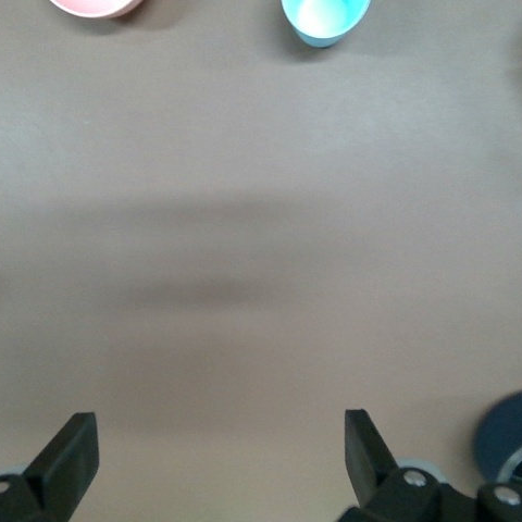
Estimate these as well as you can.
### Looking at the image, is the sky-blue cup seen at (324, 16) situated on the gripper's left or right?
Right.

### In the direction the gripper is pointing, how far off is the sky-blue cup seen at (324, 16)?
Approx. 30.2 centimeters.

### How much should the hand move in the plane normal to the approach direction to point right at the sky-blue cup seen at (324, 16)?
9.0 centimeters right and 28.1 centimeters up.

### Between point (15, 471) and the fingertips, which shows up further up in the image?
The fingertips.

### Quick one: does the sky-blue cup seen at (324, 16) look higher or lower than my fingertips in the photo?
Higher.

